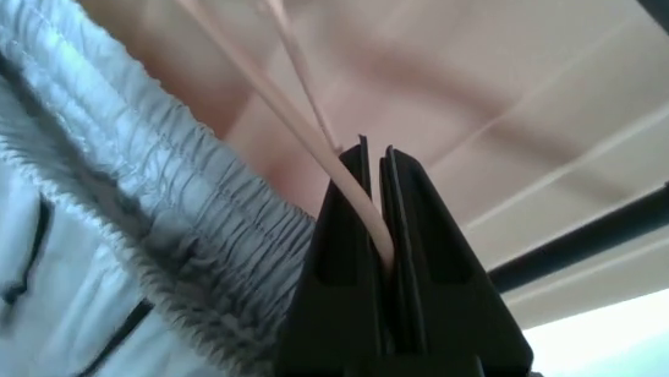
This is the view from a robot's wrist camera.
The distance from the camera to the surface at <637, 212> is 0.231 m.
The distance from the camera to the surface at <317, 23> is 0.372 m.
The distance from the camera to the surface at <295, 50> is 0.395 m.
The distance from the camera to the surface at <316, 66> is 0.415 m.
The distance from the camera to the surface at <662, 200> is 0.222 m.
